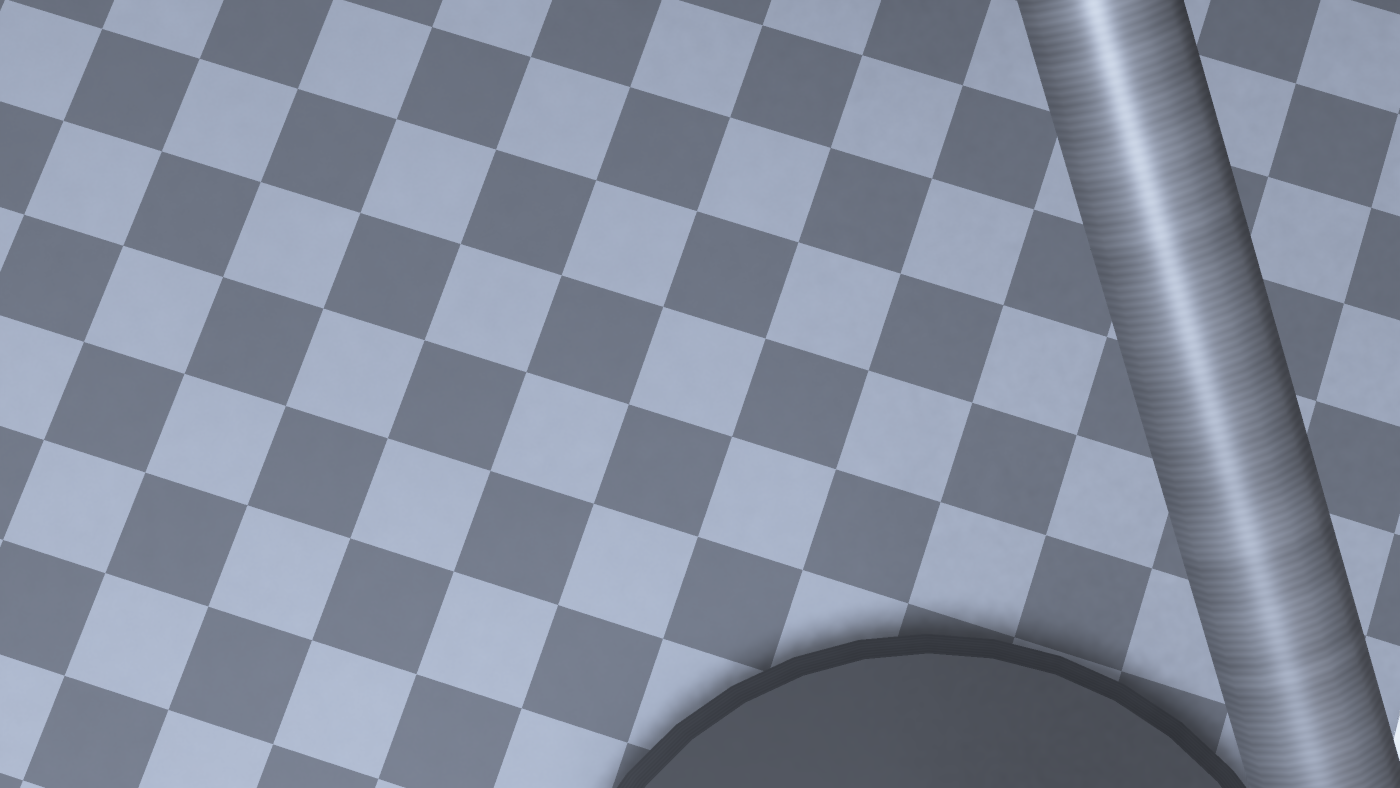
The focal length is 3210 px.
- farther from camera: the spot at pixel (1319, 690) or the spot at pixel (1099, 773)?
= spot at pixel (1099, 773)
- What's the depth to the spot at pixel (892, 519), in inches? A rough figure will do. Number only.
= 25
- Estimate the camera's range to the spot at pixel (813, 340). (in inches) A rough figure will do. Number only.
= 26
- Depth of the spot at pixel (902, 757) from the viewer, in inches? A rough figure will do. Number only.
= 24
